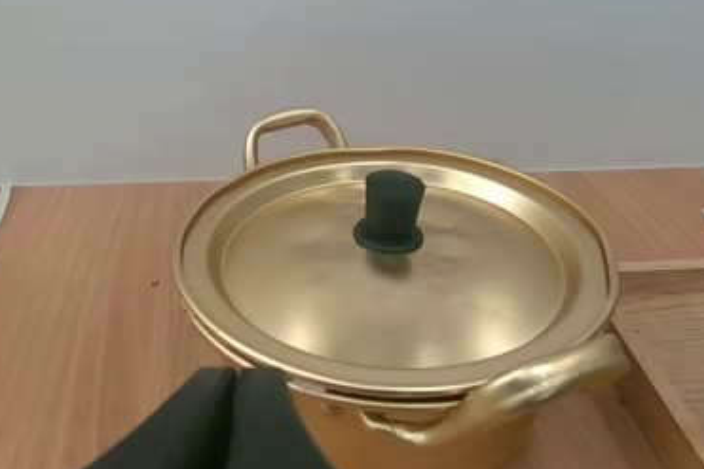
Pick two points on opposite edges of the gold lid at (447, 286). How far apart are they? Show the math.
Physical span ≈ 16.5 cm
Opposite edges: (197, 214), (600, 330)
Apparent span = √((600 − 197)² + (330 − 214)²) = 419 px
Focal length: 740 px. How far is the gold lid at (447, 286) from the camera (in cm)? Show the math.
Depth = focal length × physical span ÷ apparent span = 740 × 16.5 ÷ 419 = 29.1 cm
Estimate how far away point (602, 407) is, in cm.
31.9
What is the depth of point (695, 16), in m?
0.47
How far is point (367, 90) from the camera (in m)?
0.48
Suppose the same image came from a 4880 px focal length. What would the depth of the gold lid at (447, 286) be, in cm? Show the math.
Depth = focal length × physical span ÷ apparent span = 4880 × 16.5 ÷ 419 = 192.2 cm
